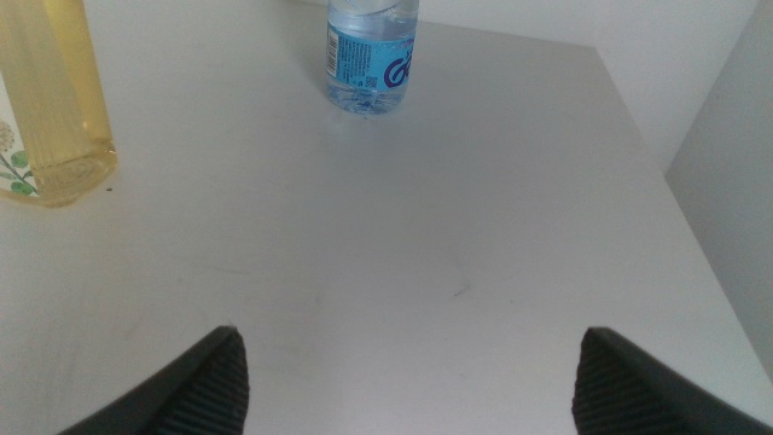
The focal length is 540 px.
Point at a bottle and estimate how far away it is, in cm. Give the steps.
Position in the image: (371, 24)
Edges: (327, 57), (411, 57)
Size in the image = 411 − 327 = 84 px
Real size ≈ 6.1 cm
Depth = focal length × real size ÷ size in the image = 540 × 6.1 ÷ 84 = 39.2 cm
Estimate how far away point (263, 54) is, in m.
0.501
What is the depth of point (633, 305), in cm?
30.9
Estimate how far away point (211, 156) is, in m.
0.369
